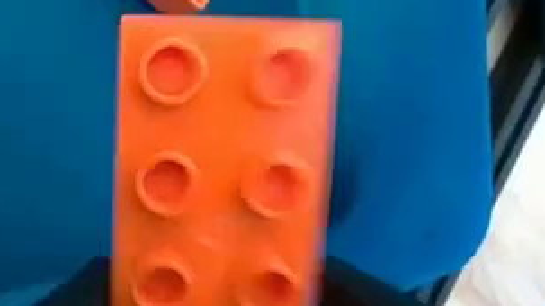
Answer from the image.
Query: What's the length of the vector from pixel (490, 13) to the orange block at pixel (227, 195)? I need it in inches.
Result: 8 in.
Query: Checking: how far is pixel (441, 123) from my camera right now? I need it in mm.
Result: 185 mm.
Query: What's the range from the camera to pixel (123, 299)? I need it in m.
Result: 0.09 m.
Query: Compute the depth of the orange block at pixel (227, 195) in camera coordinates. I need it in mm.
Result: 93 mm.
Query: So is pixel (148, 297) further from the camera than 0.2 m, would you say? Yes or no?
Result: No.
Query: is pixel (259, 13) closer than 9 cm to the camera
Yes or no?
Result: No.
